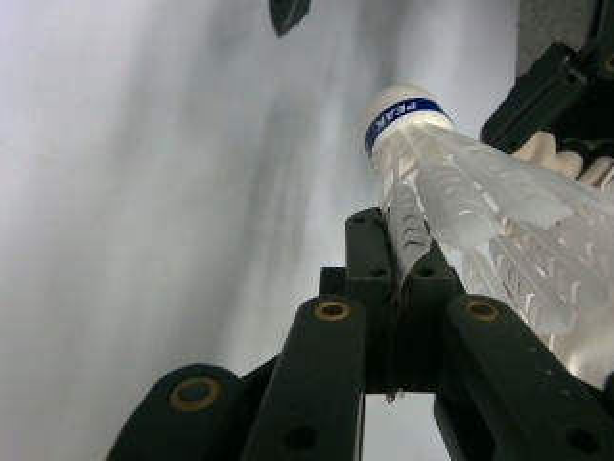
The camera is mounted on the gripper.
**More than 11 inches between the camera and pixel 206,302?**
No.

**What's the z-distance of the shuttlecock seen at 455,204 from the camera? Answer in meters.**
0.086 meters.

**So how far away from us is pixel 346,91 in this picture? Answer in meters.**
0.211 meters.

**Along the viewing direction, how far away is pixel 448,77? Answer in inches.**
8.9 inches.

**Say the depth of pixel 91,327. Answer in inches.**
6.7 inches.

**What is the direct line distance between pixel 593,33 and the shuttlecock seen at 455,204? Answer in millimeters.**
77 millimeters.

